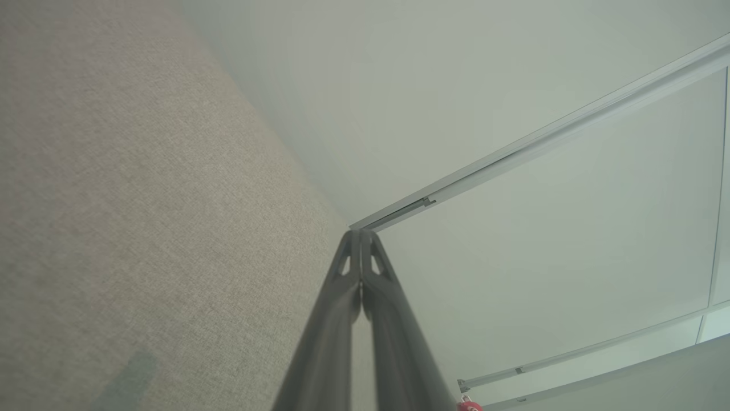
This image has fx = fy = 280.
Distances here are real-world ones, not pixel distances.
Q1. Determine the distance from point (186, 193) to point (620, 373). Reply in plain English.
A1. roughly 1.629 meters

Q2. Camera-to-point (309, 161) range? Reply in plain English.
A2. 0.693 meters or so.

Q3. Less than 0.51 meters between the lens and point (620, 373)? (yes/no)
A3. No.

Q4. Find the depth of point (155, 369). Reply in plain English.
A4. Depth: 0.139 meters.

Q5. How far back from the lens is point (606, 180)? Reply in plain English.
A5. Maybe 0.730 meters.

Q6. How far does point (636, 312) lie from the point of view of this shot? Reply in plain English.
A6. About 1.009 meters.

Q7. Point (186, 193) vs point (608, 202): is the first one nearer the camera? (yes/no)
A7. Yes.

